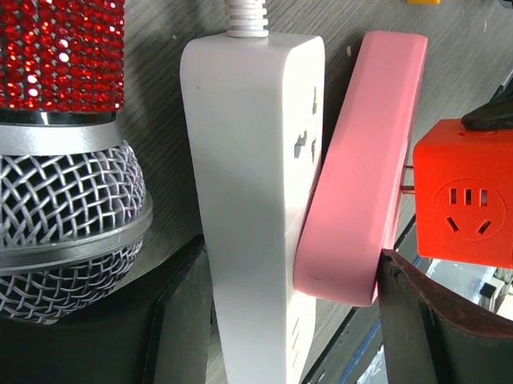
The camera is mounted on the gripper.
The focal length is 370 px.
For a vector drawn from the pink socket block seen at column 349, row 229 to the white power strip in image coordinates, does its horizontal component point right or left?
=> Left.
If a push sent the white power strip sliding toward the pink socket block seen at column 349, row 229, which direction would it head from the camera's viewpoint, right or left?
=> Right.
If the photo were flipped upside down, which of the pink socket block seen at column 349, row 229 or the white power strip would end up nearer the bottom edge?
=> The white power strip.
